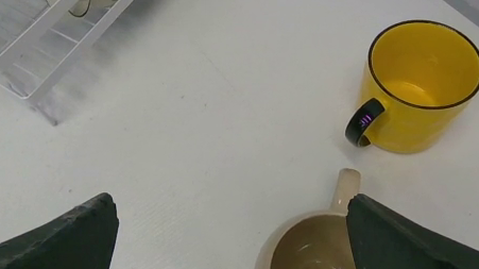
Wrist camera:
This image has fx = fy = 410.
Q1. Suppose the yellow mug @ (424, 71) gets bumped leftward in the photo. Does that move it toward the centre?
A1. yes

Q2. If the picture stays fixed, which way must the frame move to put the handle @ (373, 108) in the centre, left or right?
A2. right

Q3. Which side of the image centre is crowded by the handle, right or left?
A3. right

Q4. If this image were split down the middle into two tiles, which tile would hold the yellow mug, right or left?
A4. right

